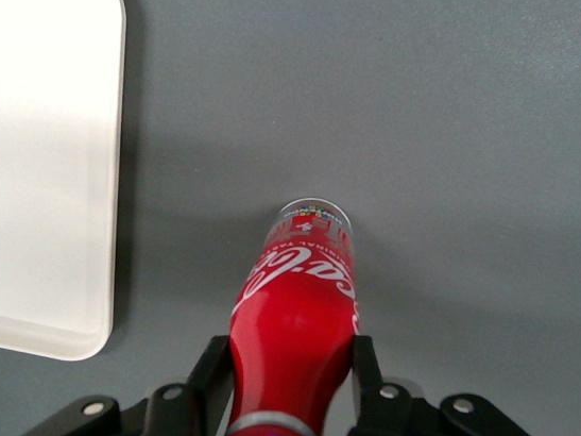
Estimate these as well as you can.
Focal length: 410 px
Input: From this vantage point, how far off is the tray?
Output: Around 26.8 cm
Input: What's the z-distance of the coke bottle from the camera?
Output: Around 13.8 cm
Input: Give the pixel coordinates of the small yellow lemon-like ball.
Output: No small yellow lemon-like ball in view
Input: distance camera point x=87, y=202
Output: Around 27.4 cm
